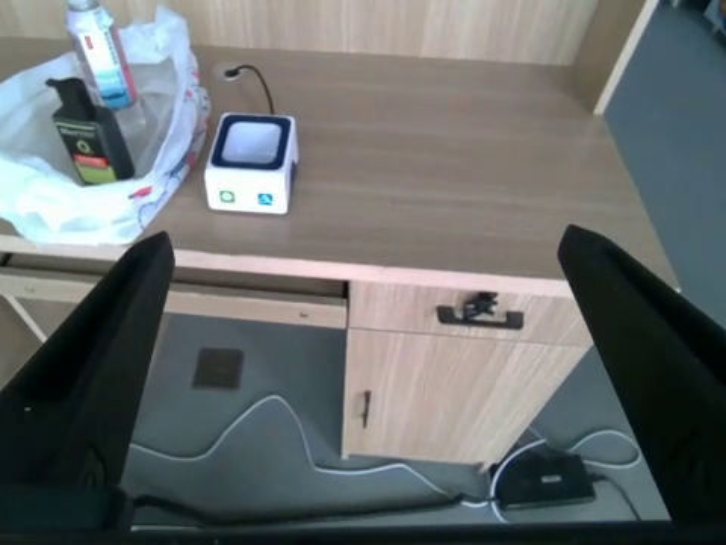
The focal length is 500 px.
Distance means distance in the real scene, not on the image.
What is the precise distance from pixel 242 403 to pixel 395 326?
688mm

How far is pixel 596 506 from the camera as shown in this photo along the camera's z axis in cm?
115.0

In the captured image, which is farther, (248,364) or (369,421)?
(248,364)

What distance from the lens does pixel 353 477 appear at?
3.747 ft

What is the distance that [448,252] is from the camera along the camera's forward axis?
1.910 ft

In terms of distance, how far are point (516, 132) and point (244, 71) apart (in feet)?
1.397

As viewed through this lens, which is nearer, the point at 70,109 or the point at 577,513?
the point at 70,109

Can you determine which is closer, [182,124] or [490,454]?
[182,124]

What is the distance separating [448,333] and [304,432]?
0.645 m

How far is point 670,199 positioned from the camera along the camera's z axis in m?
1.798

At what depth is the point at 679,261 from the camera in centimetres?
163.7

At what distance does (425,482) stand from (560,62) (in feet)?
2.976

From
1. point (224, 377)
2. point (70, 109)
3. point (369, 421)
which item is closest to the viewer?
point (70, 109)

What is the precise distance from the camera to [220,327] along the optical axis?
1334 mm

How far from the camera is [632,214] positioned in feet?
2.105

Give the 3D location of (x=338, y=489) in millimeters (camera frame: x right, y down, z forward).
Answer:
(-59, 496, 1124)

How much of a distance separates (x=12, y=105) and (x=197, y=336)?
2.725ft

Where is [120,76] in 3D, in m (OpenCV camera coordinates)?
(-0.321, -0.259, 0.624)

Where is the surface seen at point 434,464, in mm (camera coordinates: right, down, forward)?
(166, 450, 1173)

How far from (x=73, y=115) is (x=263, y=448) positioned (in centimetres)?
87.1

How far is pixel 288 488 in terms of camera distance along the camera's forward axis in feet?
3.659

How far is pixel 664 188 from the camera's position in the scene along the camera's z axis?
1826mm

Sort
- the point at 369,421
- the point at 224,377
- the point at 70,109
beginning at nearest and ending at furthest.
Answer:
the point at 70,109 < the point at 369,421 < the point at 224,377
